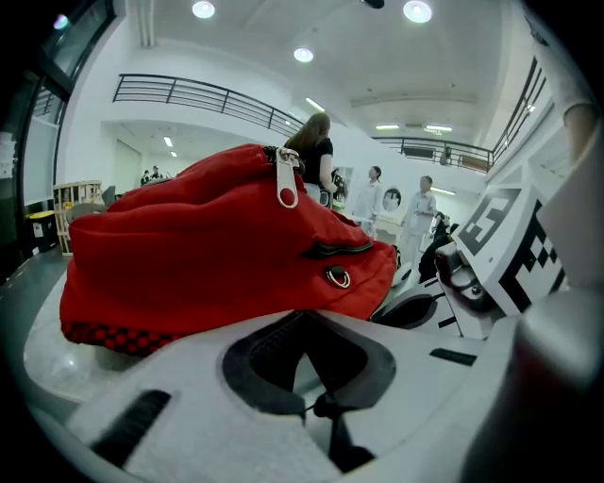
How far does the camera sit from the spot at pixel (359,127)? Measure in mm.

6242

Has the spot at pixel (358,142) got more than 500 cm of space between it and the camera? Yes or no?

no

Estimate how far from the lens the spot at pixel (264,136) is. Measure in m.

3.705

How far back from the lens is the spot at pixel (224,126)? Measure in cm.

291.7

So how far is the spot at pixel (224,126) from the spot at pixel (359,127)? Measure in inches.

271.4

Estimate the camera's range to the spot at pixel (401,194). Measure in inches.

110.1

